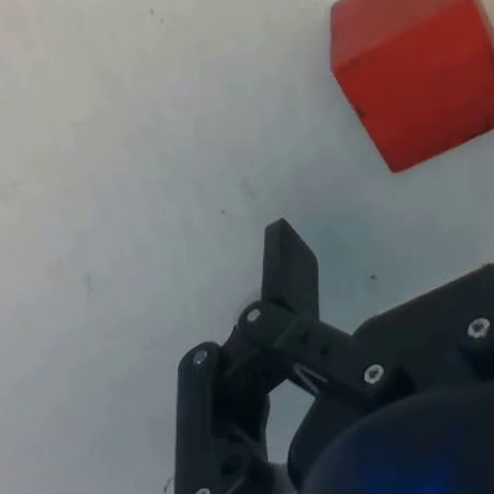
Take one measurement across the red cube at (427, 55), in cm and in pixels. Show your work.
Physical span ≈ 5.0 cm
Endpoints: (347, 96), (488, 25)
Span in the image = √((488 - 347)² + (96 - 25)²) = 158 px
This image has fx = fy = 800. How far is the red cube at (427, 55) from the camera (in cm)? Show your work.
Depth = focal length × physical span / span in the image = 800 × 5.0 / 158 = 25.3 cm
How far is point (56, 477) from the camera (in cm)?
50.1
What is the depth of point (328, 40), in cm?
30.9
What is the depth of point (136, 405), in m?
0.455
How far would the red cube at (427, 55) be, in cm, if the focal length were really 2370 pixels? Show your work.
Depth = focal length × physical span / span in the image = 2370 × 5.0 / 158 = 75.0 cm
